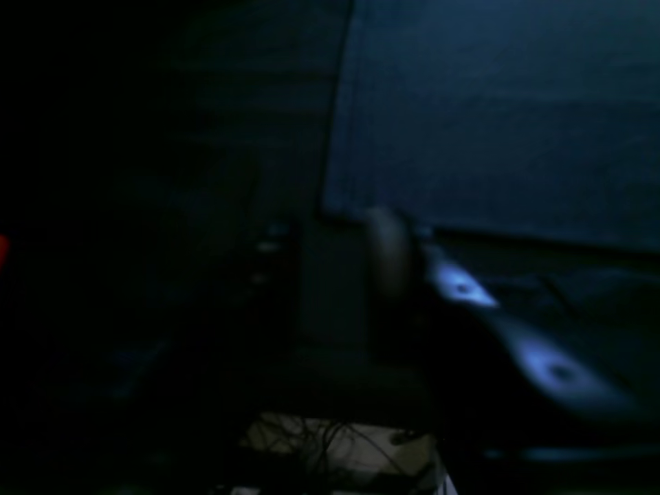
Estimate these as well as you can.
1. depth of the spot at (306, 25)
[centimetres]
34.5 centimetres.
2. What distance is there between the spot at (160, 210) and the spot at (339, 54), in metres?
0.201 metres.
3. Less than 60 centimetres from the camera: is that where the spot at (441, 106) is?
Yes.
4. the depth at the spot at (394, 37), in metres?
0.336 metres.
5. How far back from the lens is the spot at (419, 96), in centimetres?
29.8 centimetres.
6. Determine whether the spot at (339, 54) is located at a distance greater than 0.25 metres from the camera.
Yes.
